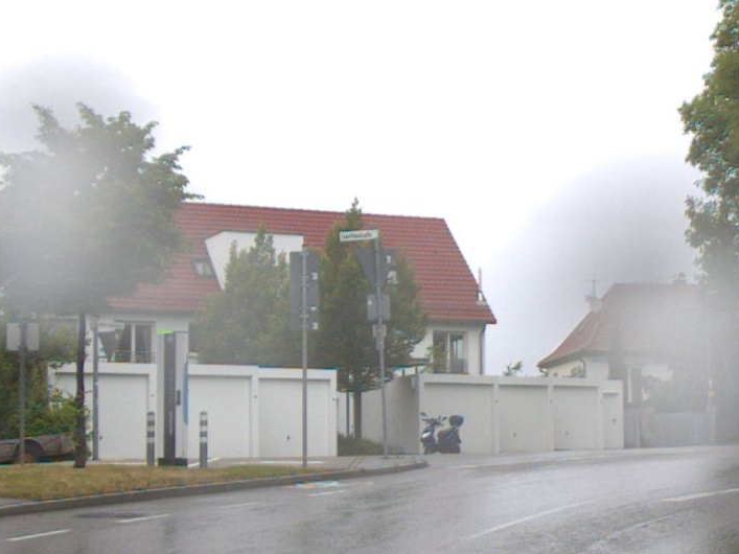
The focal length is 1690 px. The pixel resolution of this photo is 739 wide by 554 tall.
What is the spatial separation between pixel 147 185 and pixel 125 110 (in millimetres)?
1346

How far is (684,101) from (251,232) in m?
24.7

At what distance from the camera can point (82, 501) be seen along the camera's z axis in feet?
61.3

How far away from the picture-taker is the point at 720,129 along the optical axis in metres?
47.2

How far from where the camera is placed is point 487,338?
7149 cm

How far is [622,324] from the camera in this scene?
75253 mm

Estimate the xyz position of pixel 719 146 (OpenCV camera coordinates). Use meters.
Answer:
(9.87, -3.49, 47.29)

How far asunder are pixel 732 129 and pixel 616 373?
30329 mm

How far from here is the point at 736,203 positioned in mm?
48905

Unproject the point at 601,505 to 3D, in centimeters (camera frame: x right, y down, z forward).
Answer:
(240, 225, 1730)

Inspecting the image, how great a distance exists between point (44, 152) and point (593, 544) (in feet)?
36.0

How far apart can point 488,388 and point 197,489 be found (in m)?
37.4

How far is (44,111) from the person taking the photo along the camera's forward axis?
888 inches

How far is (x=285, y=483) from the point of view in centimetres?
2190

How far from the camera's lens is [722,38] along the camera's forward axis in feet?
148

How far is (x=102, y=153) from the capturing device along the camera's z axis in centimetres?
2234

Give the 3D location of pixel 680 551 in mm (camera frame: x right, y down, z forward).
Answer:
(2456, 2059, 13149)
